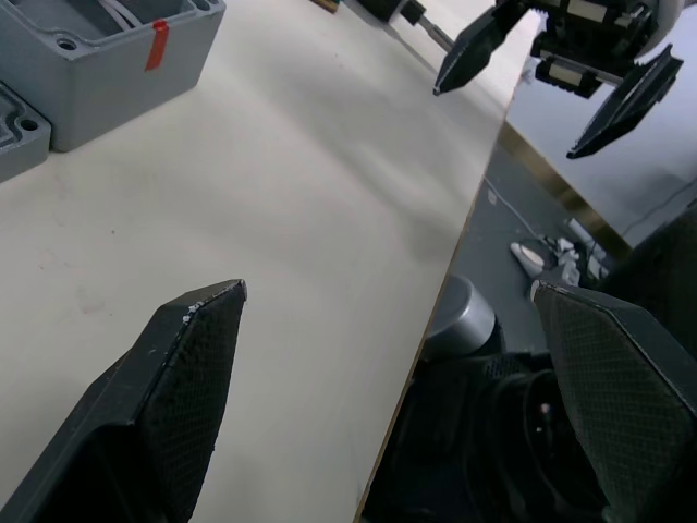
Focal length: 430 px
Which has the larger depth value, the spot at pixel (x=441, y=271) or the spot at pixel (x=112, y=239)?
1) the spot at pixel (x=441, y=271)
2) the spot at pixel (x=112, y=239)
1)
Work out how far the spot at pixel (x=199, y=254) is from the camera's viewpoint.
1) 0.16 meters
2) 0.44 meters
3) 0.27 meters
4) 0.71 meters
1)
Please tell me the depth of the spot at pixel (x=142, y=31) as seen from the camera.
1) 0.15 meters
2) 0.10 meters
1)
